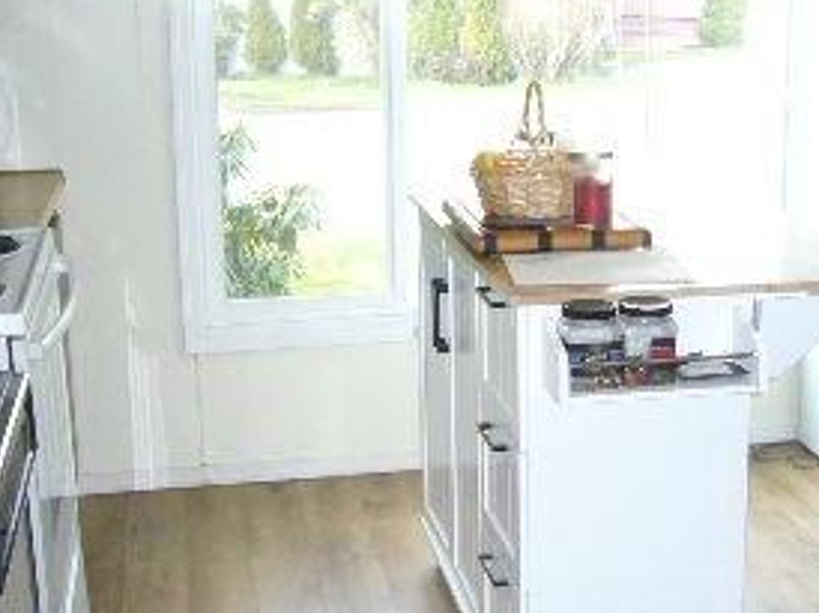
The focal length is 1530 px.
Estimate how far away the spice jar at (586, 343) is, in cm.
279.1
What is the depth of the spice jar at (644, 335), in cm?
282.4
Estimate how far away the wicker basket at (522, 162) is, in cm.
309.4
